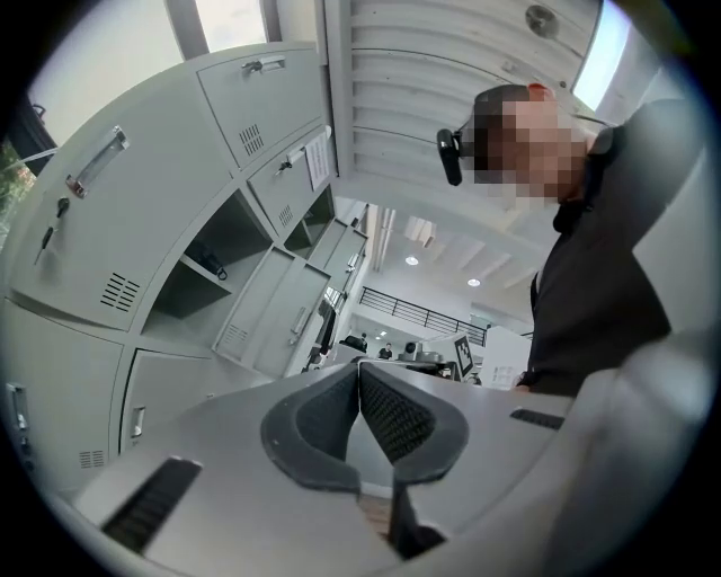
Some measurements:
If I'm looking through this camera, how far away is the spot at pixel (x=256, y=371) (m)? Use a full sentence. The camera sees the spot at pixel (x=256, y=371) at a depth of 0.46 m.
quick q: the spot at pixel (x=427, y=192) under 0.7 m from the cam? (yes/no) no
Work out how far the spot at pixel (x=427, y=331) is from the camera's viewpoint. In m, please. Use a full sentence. Seen from the camera, the spot at pixel (x=427, y=331) lies at a depth of 5.74 m.
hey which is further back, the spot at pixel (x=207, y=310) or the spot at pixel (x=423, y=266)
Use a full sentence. Checking the spot at pixel (x=207, y=310) against the spot at pixel (x=423, y=266), the farther from the camera turns out to be the spot at pixel (x=423, y=266).
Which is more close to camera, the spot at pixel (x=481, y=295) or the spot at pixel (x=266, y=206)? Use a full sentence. Comparing how far the spot at pixel (x=481, y=295) and the spot at pixel (x=266, y=206) are from the camera, the nearer is the spot at pixel (x=266, y=206).
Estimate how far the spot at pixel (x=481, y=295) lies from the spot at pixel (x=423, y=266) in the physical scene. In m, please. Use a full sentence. The straight-line distance between the spot at pixel (x=423, y=266) and the spot at pixel (x=481, y=295) is 2.44 m.
